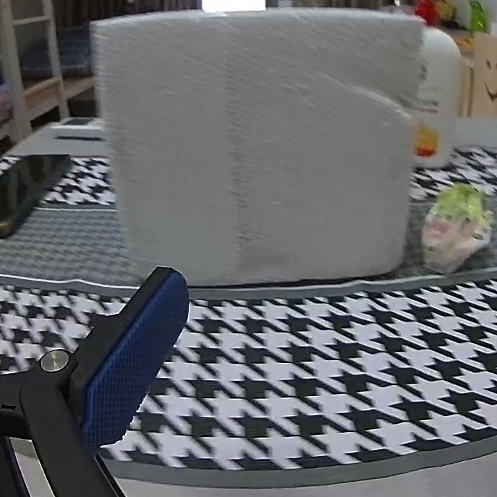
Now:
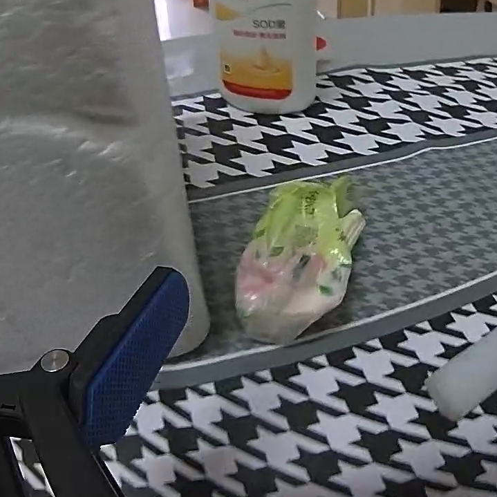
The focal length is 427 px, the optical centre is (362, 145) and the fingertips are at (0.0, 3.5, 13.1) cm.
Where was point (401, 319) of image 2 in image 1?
out of view
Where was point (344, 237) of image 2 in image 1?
[485, 218]
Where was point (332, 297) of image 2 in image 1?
[483, 241]
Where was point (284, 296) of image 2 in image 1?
[454, 239]
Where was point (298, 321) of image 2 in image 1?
[461, 254]
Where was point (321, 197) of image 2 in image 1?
[471, 195]
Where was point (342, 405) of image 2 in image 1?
[486, 305]
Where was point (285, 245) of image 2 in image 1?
[453, 215]
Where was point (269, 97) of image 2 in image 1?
[419, 154]
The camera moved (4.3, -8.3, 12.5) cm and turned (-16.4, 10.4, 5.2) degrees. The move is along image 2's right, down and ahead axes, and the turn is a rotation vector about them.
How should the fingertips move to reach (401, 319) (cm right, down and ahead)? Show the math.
Match in image 1: out of view, so can't triangulate
Depth ≈ 18.3 cm
Right of the camera ≈ 1.8 cm
Down from the camera ≈ 7.9 cm
From the fingertips = (right, down, depth) - fingertips = (1.8, 7.9, 18.3) - (0.0, 3.5, 13.1) = (1.8, 4.4, 5.2) cm
If I closed now, would that point be between the fingertips? no
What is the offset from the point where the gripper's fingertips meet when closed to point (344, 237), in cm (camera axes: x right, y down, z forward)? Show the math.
Match in image 1: (485, 218)
Lens distortion: small
With the camera's turn undone = (485, 218) rotated by (16.4, -10.4, -5.2) degrees = (404, 87)
Shift in y = 87 - 237 = -150 px
Pixels from centre = 87 - 145 = -58 px
Depth = (focal length · move down - pixels from centre · move ahead) / shift = (427 · (-8.3) - (-58) · 12.5) / (-150) = (-3544.1 - (-725)) / (-150) = -2819.1 / (-150) = 18.8 cm
Right of the camera = (x - centre x) · depth / focal length = (344 - 362) · 18.8 / 427 = -0.8 cm
Down from the camera = (y - centre y) · depth / focal length = (237 - 145) · 18.8 / 427 = 4.1 cm
From the fingertips = (right, down, depth) - fingertips = (-0.8, 4.1, 18.8) - (0.0, 3.5, 13.1) = (-0.8, 0.6, 5.7) cm
If I closed now, would that point be between the fingertips? no
